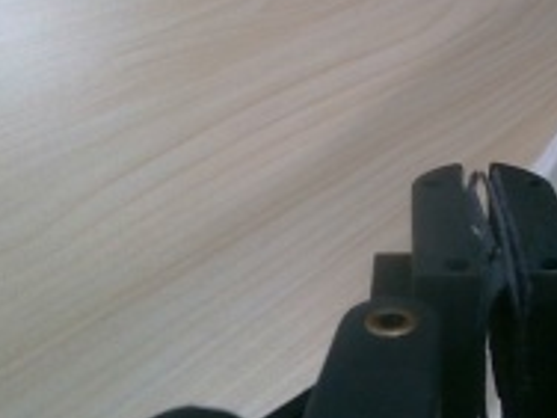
Which is closer to where the photo was taken from, the spot at pixel (235, 197) or the spot at pixel (333, 93)?
[A] the spot at pixel (333, 93) [B] the spot at pixel (235, 197)
=> B
Camera distance of the spot at pixel (342, 173)?
[A] 1256 mm [B] 270 mm [C] 582 mm
=> B
How far from the camera would you say the spot at pixel (413, 128) is?
[A] 153 mm [B] 1057 mm [C] 555 mm [D] 292 mm
=> D
Camera distance of the spot at pixel (158, 66)?
[A] 605 mm [B] 70 mm [C] 294 mm [D] 143 mm
=> C
What is the distance between the camera and the spot at pixel (401, 143)?
[A] 285 mm [B] 507 mm
=> A
Report the depth value at the spot at pixel (45, 10).
[A] 1236 mm [B] 777 mm [C] 489 mm [D] 307 mm
=> D
What's the straight distance from the spot at pixel (342, 173) over to the spot at pixel (413, 128)?
[A] 47 mm [B] 23 mm [C] 12 mm [D] 94 mm
=> A
